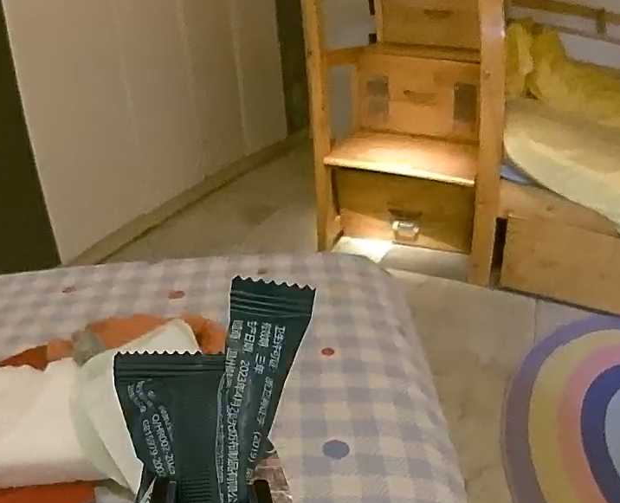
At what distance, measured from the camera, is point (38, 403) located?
24.3cm

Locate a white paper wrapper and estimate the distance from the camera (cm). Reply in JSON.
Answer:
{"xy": [22, 424], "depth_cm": 23.4}

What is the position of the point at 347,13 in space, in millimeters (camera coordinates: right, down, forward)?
(236, -1236, 2571)

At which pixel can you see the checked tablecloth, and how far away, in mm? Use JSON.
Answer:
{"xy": [359, 403], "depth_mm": 320}

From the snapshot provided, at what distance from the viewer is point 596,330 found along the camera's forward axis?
115.8cm

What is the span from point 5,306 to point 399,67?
1401 millimetres

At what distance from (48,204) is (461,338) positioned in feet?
3.592

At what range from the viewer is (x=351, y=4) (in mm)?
2547

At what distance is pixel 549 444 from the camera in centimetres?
83.3

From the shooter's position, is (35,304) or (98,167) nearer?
(35,304)

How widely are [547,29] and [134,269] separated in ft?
7.290

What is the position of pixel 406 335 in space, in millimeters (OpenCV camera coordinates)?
(78, 64, 419)

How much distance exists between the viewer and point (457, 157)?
1.444m

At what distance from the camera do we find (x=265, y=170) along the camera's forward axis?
230.9 cm

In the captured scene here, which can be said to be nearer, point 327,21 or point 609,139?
point 609,139

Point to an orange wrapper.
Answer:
(117, 329)

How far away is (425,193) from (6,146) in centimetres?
110.3

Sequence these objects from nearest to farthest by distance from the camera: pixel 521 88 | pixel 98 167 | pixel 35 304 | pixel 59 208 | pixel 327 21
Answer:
1. pixel 35 304
2. pixel 59 208
3. pixel 98 167
4. pixel 521 88
5. pixel 327 21

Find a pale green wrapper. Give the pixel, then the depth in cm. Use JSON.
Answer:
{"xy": [100, 411], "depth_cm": 22.1}

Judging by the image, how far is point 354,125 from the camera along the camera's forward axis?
5.547 ft

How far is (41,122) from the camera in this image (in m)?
1.255
